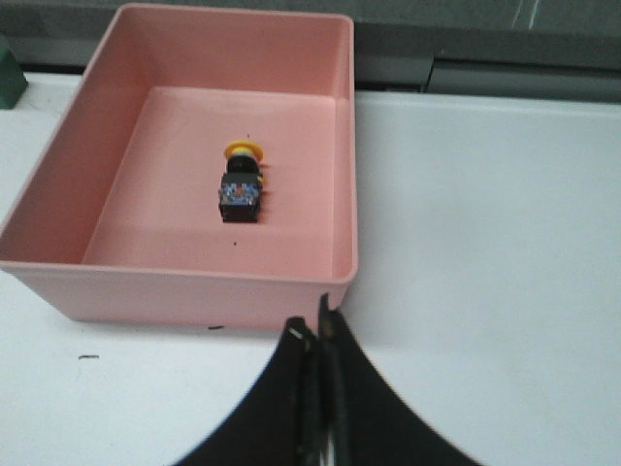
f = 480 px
In terms of depth, which comes first from the camera: pixel (x=448, y=16) or pixel (x=174, y=449)?
pixel (x=174, y=449)
From the camera's point of view, is pixel (x=502, y=146) more than 1300 millimetres away?
nope
How far back from the lens is pixel (x=310, y=139)? Roughly is fine. Say it as you would aloud.
five hundred twenty-one millimetres
depth from camera for pixel (x=445, y=168)
Roughly is fine. Say it as you would aloud.
five hundred five millimetres
Is the camera more than 900 millimetres away from pixel (x=179, y=316)?
nope
Give the depth of pixel (x=39, y=382) relative to the camera. Roughly is fine. Say it as you would aloud.
three hundred sixty-one millimetres
Work out how far pixel (x=502, y=146) is from pixel (x=179, y=316). Roughly is fine. Say it as you would aloud.
three hundred eighty-four millimetres
How far is pixel (x=39, y=382) away from pixel (x=448, y=16)? Roughly is fine. Say it as you would aloud.
five hundred ten millimetres
